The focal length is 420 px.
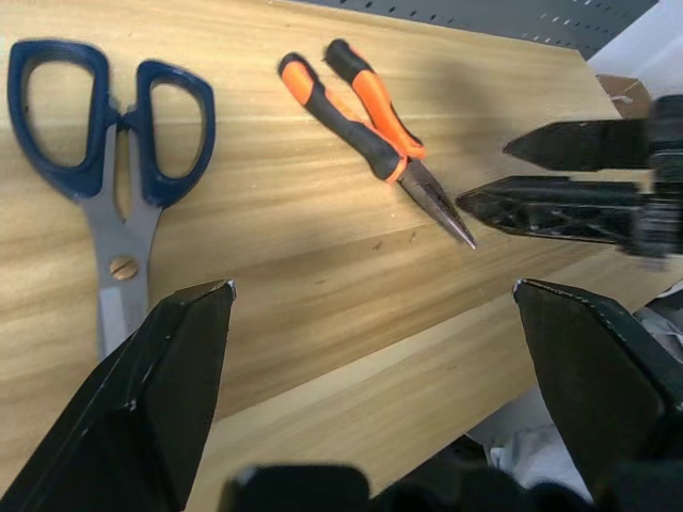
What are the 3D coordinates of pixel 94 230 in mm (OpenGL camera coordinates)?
(-98, 11, -166)

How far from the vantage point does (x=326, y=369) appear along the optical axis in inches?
7.65

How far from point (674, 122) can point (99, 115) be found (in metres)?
0.233

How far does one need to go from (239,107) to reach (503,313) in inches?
7.78

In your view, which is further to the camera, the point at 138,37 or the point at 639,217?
the point at 138,37

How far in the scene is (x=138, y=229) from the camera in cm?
17.4

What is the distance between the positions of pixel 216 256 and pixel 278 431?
0.080 meters

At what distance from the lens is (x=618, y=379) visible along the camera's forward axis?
6.8 centimetres

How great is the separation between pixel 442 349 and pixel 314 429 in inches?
3.40

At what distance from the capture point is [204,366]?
0.083 m

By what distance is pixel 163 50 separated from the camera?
0.704 ft

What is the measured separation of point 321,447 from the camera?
0.594 ft

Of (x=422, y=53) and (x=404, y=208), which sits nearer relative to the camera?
(x=404, y=208)

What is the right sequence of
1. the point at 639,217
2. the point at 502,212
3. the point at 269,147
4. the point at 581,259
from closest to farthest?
1. the point at 639,217
2. the point at 502,212
3. the point at 269,147
4. the point at 581,259

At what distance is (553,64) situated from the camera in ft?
1.455

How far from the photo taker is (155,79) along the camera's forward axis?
0.665 feet

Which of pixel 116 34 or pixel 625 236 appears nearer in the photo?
pixel 625 236

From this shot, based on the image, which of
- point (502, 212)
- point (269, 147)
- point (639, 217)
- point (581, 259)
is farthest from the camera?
point (581, 259)

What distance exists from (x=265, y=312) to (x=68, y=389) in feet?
0.259

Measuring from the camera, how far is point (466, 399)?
227mm

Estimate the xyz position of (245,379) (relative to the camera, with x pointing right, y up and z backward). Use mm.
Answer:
(-40, -51, -176)

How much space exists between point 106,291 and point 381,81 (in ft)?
0.730

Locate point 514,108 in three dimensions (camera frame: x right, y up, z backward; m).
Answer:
(0.153, 0.132, -0.366)
